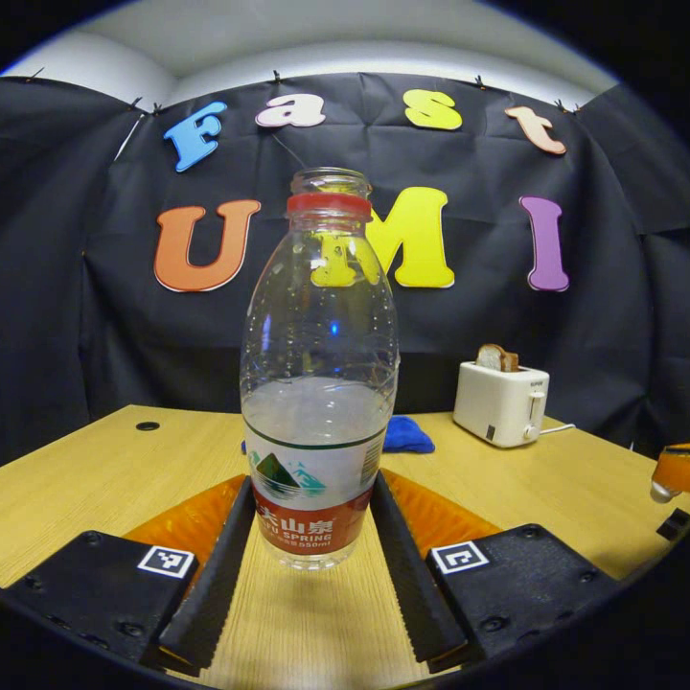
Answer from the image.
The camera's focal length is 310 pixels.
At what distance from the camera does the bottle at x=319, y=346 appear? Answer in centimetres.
9.4cm
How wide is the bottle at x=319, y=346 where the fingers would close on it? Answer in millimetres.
55mm
